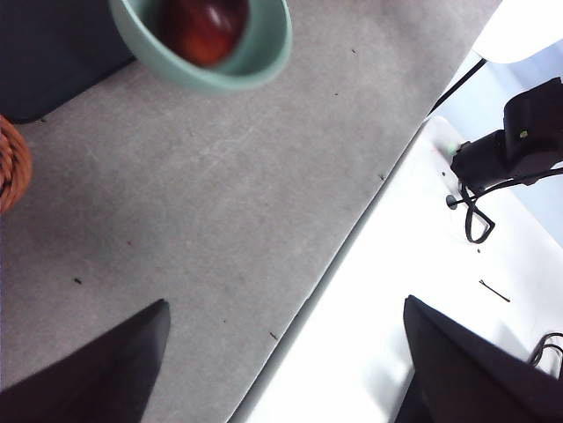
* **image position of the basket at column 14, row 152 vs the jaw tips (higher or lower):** higher
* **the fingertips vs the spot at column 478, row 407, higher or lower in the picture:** higher
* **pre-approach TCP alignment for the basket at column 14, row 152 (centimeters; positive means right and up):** -15.8, 2.3
